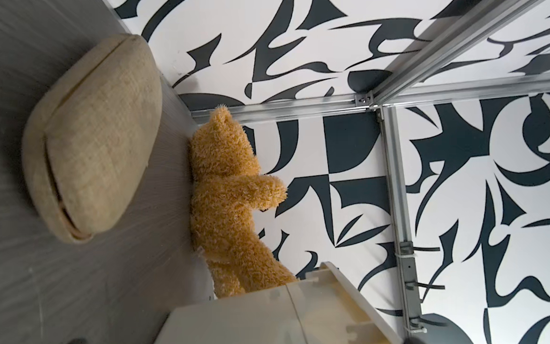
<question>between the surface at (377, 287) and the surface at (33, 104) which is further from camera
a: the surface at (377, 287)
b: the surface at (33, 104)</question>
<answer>a</answer>
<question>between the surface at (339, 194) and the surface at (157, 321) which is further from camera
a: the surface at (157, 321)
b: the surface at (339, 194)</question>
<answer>b</answer>
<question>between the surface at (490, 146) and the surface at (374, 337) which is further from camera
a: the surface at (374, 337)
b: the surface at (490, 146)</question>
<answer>b</answer>
